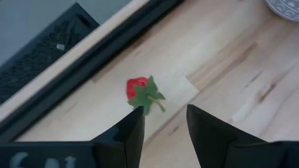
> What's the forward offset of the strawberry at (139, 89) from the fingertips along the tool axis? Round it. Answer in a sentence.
The axial distance from the jaws to the strawberry at (139, 89) is 5 cm.
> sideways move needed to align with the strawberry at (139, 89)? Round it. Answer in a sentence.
Taken left-right from the claw, the strawberry at (139, 89) is located 2 cm left.
